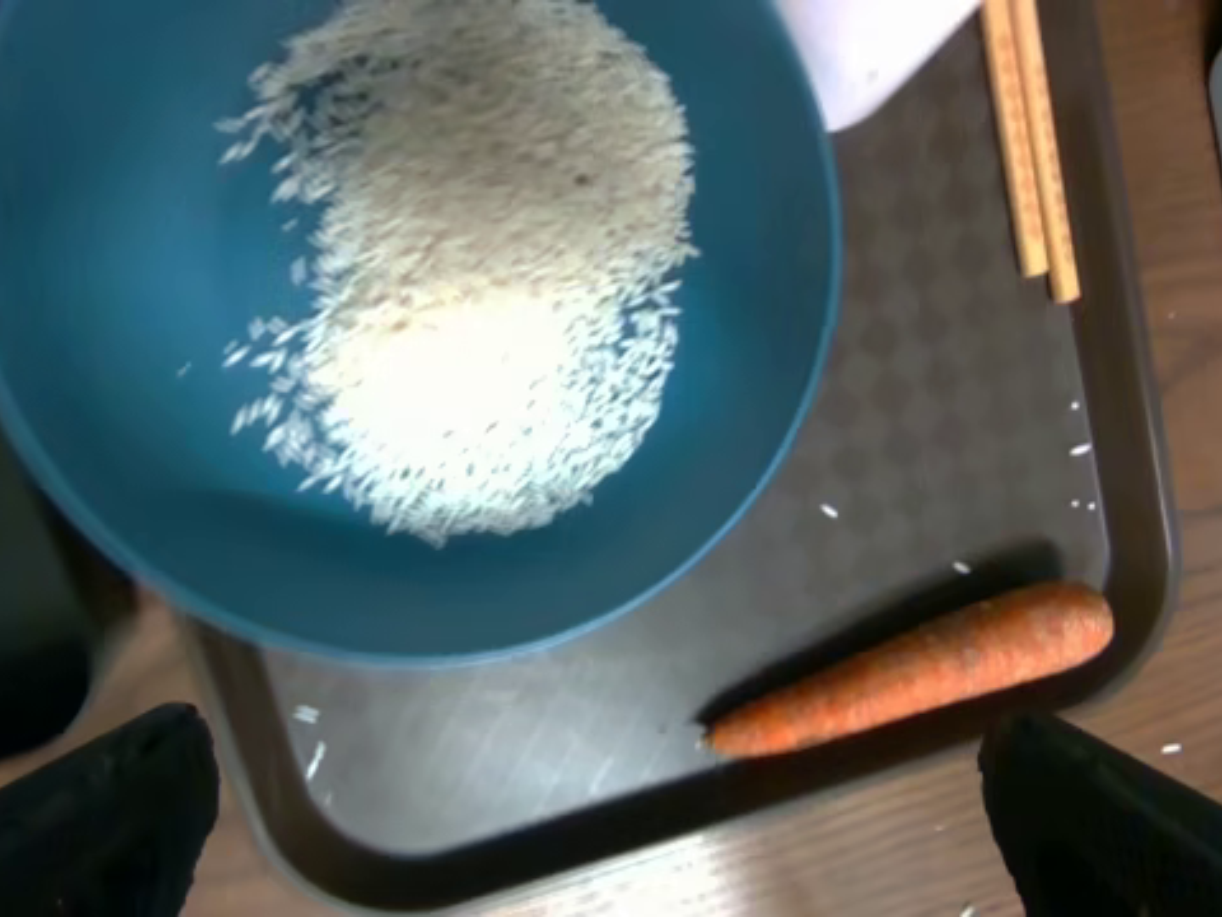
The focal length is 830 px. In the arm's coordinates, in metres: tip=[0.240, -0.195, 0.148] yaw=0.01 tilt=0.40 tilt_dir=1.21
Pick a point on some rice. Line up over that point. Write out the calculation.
Rice: at (472, 118)
Spot straight below the gripper: (519, 530)
Offset right in the picture: about -0.014 m
Offset up in the picture: about 0.117 m
Picture right, in the arm's axes = (cos(yaw), sin(yaw)) = (cos(0.01), sin(0.01)) = (1.000, 0.010)
Picture up, in the arm's axes = (-sin(yaw), cos(yaw)) = (-0.010, 1.000)
Move = offset right * picture right + offset up * picture up = -0.014 * (1.000, 0.010) + 0.117 * (-0.010, 1.000) = (-0.015, 0.117) m
New position = tip + move = (0.240, -0.195) + (-0.015, 0.117) = (0.225, -0.078) m
Length of the move = sqrt((-0.015)^2 + 0.117^2) = 0.118 m
Already lined up (within 0.02 m)? 0.118 >= 0.02, so no
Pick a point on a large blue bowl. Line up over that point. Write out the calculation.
Large blue bowl: at (120, 245)
Spot straight below the gripper: (519, 530)
Offset right in the picture: about -0.103 m
Offset up in the picture: about 0.076 m
Picture right, in the arm's axes = (cos(yaw), sin(yaw)) = (cos(0.01), sin(0.01)) = (1.000, 0.010)
Picture up, in the arm's axes = (-sin(yaw), cos(yaw)) = (-0.010, 1.000)
Move = offset right * picture right + offset up * picture up = -0.103 * (1.000, 0.010) + 0.076 * (-0.010, 1.000) = (-0.104, 0.075) m
New position = tip + move = (0.240, -0.195) + (-0.104, 0.075) = (0.136, -0.120) m
Length of the move = sqrt((-0.104)^2 + 0.075^2) = 0.128 m
Already lined up (within 0.02 m)? 0.128 >= 0.02, so no
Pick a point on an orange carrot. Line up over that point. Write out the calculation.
Orange carrot: at (1027, 635)
Spot straight below the gripper: (519, 530)
Offset right in the picture: about 0.153 m
Offset up in the picture: about -0.032 m
Picture right, in the arm's axes = (cos(yaw), sin(yaw)) = (cos(0.01), sin(0.01)) = (1.000, 0.010)
Picture up, in the arm's axes = (-sin(yaw), cos(yaw)) = (-0.010, 1.000)
Move = offset right * picture right + offset up * picture up = 0.153 * (1.000, 0.010) + (-0.032) * (-0.010, 1.000) = (0.153, -0.030) m
New position = tip + move = (0.240, -0.195) + (0.153, -0.030) = (0.393, -0.225) m
Length of the move = sqrt(0.153^2 + (-0.030)^2) = 0.156 m
Already lined up (within 0.02 m)? 0.156 >= 0.02, so no
